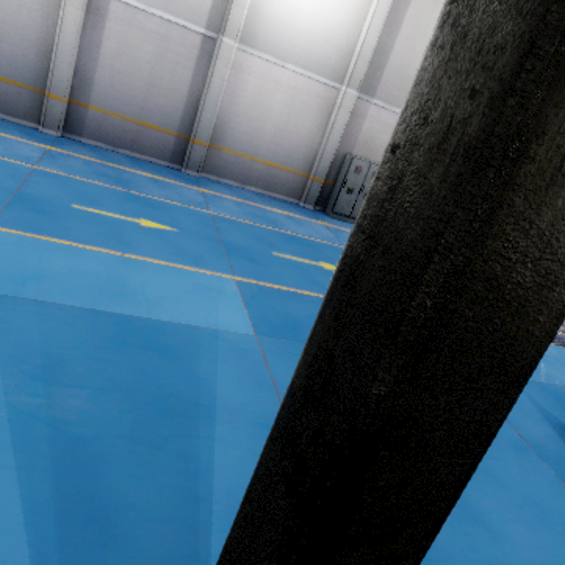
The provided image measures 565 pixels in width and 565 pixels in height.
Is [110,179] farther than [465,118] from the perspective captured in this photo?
Yes

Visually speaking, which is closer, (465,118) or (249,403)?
(465,118)

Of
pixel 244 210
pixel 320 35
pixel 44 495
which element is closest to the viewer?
pixel 44 495

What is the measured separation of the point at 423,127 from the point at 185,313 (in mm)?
6792

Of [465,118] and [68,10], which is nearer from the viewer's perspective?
[465,118]

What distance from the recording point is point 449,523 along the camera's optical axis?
534 centimetres

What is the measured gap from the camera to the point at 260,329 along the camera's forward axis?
26.2 ft

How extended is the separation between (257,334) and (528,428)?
463 cm

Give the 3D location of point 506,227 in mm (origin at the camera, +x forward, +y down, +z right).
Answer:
(985, -111, 455)

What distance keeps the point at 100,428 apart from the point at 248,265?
573 cm

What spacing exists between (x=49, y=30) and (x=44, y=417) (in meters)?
12.4

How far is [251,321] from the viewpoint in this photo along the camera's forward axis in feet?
26.6

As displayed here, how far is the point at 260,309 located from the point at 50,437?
4.40 meters

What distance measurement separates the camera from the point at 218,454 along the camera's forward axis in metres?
5.18

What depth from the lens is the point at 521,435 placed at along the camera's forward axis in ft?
25.0

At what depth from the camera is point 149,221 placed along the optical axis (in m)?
10.8

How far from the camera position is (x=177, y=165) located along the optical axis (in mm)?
15884

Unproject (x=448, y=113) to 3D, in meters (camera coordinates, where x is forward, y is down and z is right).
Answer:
(1.05, -0.36, 0.36)

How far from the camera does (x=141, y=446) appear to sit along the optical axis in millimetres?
4958

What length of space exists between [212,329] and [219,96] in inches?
388

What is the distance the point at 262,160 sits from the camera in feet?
53.9

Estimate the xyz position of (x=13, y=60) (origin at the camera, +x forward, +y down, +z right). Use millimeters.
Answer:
(13699, -5914, -7093)

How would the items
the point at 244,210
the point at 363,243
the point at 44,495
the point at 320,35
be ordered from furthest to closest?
1. the point at 320,35
2. the point at 244,210
3. the point at 44,495
4. the point at 363,243
